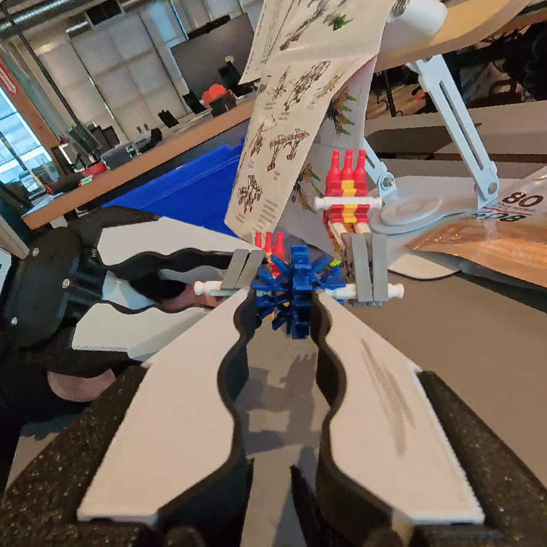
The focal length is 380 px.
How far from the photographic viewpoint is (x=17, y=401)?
325 millimetres

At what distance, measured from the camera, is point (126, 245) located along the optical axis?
209 mm

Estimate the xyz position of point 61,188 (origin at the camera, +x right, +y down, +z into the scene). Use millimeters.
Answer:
(-512, -183, 995)

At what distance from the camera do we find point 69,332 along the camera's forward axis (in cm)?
20.2

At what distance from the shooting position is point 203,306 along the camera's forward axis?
0.169m

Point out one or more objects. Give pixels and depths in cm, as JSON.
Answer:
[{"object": "blue snowflake-shaped connector", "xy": [291, 288], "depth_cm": 14.9}, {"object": "white stand", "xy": [471, 157], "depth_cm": 33.1}, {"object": "instruction sheet", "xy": [304, 39], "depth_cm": 34.9}, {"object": "counter", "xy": [521, 395], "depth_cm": 18.9}, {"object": "blue plastic bin", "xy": [185, 187], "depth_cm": 52.6}]

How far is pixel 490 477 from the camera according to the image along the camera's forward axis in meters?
0.062

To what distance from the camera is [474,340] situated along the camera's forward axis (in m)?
0.234

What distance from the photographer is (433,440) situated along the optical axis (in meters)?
0.070

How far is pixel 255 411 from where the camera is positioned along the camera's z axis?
258 millimetres

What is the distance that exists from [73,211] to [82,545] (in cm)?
102.4

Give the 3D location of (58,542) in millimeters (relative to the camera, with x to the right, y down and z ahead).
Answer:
(-33, 42, 53)
